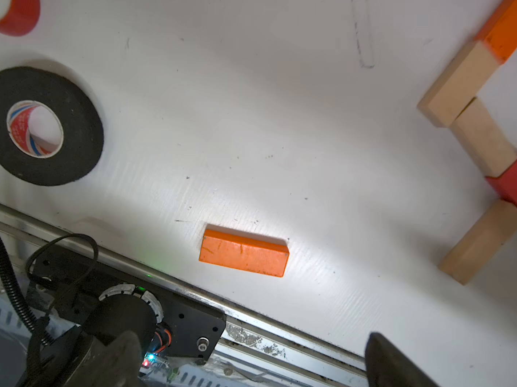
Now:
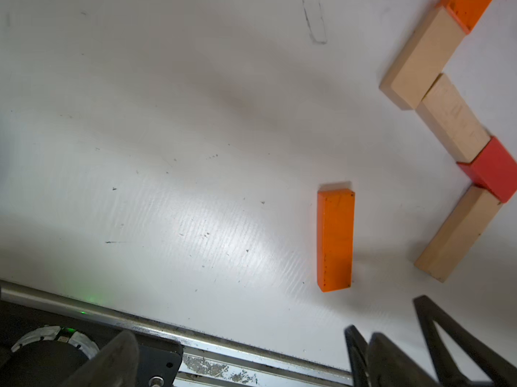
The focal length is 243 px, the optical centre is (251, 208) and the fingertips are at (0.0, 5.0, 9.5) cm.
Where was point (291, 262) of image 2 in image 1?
[325, 253]
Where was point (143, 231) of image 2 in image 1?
[205, 214]
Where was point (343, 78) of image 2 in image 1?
[385, 97]
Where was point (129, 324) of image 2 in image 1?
[186, 290]
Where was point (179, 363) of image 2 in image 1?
[223, 329]
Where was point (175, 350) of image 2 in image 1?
[221, 317]
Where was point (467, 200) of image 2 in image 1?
[492, 212]
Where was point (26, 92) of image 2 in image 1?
[132, 98]
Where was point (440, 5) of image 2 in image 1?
[478, 38]
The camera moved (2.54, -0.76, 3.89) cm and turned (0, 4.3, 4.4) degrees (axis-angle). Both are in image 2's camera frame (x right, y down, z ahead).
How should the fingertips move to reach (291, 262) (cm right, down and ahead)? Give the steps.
Match in image 1: (325, 253)
Lens distortion: small
With the camera's turn undone = (325, 253) rotated by (0, -4.3, -4.4) degrees = (309, 247)
Parallax in x = 309 - 291 = 18 px
Pixels from centre = 309 - 251 = 58 px
Depth = (focal length × move right - pixels from centre × move ahead) / parallax = (243 × 2.54 - 58 × 3.89) / 18 = (617.22 - 225.62) / 18 = 391.6 / 18 = 21.8 cm
Right of the camera ≈ 3.6 cm
Down from the camera ≈ 4.6 cm
Offset = (right, down, depth) - fingertips = (3.6, 4.6, 21.8) - (0.0, 5.0, 9.5) = (3.6, -0.4, 12.3) cm
Between the fingers? no
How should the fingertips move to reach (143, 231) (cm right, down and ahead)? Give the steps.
Match in image 1: (205, 214)
Lens distortion: small
With the camera's turn undone = (205, 214) rotated by (0, -4.3, -4.4) degrees = (186, 218)
Parallax in x = 186 - 143 = 43 px
Pixels from centre = 186 - 251 = -65 px
Depth = (focal length × move right - pixels from centre × move ahead) / parallax = (243 × 2.54 - (-65) × 3.89) / 43 = (617.22 - (-252.85)) / 43 = 870.07 / 43 = 20.2 cm
Right of the camera = (x - centre x) × depth / focal length = (143 - 251) × 20.2 / 243 = -9.0 cm
Down from the camera = (y - centre y) × depth / focal length = (231 - 208) × 20.2 / 243 = 1.9 cm
Offset = (right, down, depth) - fingertips = (-9.0, 1.9, 20.2) - (0.0, 5.0, 9.5) = (-9.0, -3.1, 10.7) cm
Between the fingers? no
